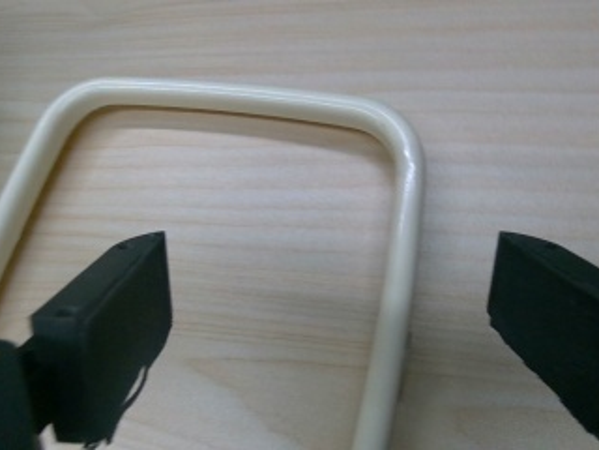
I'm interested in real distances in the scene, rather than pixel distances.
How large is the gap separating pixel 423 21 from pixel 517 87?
0.159 ft

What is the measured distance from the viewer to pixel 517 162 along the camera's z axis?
14.3 centimetres

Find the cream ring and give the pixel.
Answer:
(399, 233)

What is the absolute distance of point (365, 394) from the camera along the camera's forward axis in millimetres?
125

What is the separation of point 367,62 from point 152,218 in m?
0.109

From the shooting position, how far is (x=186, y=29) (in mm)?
195

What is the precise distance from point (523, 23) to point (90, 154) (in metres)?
0.189

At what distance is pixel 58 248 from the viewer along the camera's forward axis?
16.5 centimetres

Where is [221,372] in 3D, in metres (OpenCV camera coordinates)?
(-0.026, 0.050, 0.137)

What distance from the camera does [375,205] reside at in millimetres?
147

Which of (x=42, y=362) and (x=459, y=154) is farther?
(x=459, y=154)

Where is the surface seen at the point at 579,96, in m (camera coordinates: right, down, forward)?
(0.101, -0.046, 0.147)

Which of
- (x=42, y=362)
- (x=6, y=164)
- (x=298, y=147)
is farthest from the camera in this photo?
(x=6, y=164)

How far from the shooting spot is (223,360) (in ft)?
0.454

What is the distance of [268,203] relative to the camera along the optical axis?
0.509ft

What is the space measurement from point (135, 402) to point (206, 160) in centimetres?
9.4

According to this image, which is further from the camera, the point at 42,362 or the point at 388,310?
the point at 388,310

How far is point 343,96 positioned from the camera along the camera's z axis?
5.81 inches
